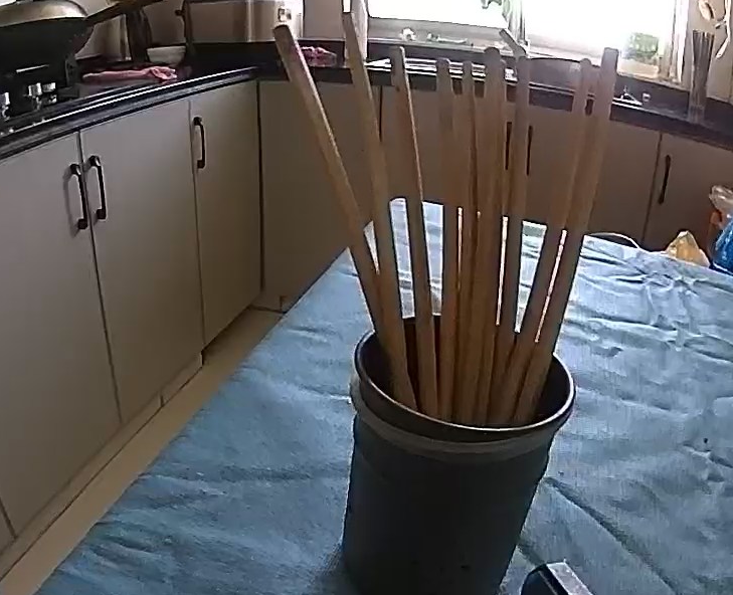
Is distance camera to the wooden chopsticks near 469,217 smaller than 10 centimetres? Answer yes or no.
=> no
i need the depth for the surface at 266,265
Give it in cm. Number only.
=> 195.5
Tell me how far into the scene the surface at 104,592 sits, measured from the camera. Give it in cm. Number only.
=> 21.6
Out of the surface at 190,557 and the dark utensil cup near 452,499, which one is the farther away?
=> surface at 190,557
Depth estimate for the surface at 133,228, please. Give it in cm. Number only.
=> 124.4
